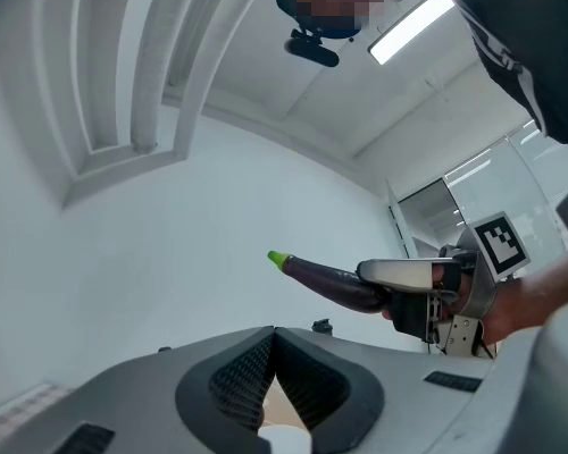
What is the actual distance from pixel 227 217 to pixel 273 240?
0.967ft

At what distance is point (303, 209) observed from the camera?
131.5 centimetres

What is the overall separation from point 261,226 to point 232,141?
733 mm

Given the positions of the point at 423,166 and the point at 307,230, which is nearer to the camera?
the point at 307,230

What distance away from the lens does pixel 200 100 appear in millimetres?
640

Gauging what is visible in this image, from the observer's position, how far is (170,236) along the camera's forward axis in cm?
68.7

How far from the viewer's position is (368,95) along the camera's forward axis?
6.588ft

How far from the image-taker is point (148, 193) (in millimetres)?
699

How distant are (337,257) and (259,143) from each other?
45.18 inches

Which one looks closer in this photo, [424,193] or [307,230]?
[307,230]

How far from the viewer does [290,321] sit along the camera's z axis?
82.5cm

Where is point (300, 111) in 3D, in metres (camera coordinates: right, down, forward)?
(0.240, -1.659, 2.217)

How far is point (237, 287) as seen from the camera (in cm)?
76.0

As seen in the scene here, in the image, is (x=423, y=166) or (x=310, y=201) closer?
(x=310, y=201)

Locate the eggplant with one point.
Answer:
(315, 276)

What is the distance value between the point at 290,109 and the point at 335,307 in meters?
2.479

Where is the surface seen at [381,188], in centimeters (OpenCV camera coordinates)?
(167.9, -67.4, 273.2)

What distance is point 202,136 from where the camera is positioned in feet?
3.488
